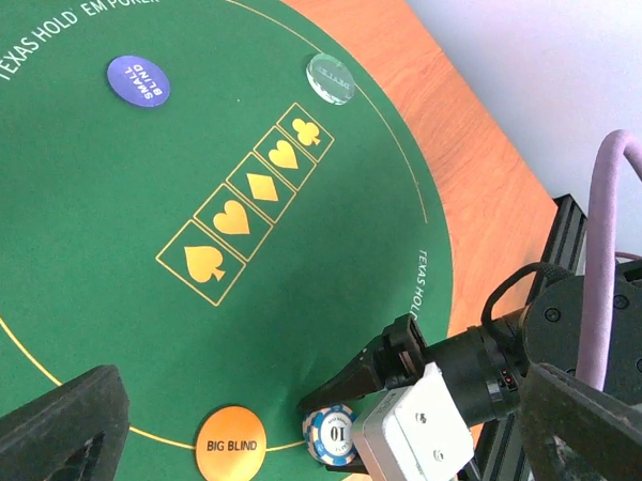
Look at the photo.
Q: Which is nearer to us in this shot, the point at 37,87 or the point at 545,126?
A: point at 37,87
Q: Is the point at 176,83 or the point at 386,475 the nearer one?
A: point at 386,475
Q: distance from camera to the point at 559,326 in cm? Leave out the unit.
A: 18.5
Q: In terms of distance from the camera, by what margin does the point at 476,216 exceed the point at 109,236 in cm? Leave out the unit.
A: 26.9
